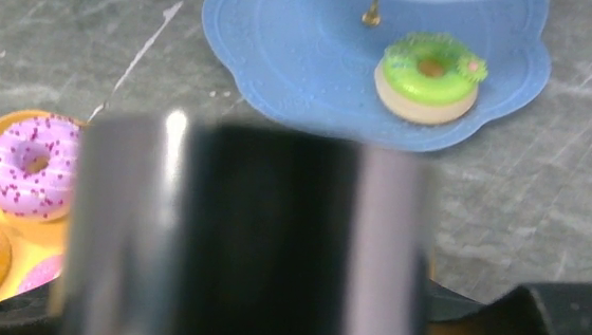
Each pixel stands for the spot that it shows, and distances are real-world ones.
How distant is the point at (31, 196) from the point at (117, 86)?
0.112 meters
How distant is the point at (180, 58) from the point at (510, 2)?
0.268 meters
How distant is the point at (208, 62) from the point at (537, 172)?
0.247 meters
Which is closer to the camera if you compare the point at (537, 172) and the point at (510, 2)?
The point at (537, 172)
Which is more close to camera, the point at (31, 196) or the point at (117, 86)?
The point at (31, 196)
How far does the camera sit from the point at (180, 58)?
0.351 meters
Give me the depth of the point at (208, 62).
0.350 meters
